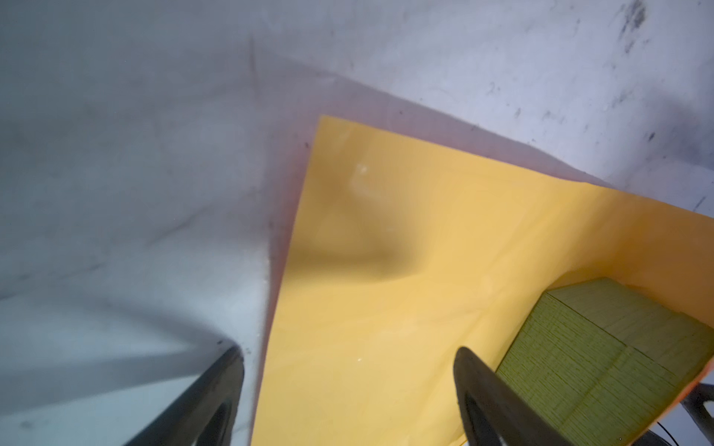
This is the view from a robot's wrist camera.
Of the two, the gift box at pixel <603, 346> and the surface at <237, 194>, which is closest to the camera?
The surface at <237, 194>
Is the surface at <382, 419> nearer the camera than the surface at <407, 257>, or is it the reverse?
The surface at <407, 257>
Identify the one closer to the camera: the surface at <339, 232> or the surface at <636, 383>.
The surface at <339, 232>
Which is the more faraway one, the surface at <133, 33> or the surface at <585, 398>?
The surface at <585, 398>
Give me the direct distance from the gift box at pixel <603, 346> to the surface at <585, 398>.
0.039m
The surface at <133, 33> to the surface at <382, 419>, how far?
0.210m
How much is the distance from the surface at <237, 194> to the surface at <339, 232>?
0.034m
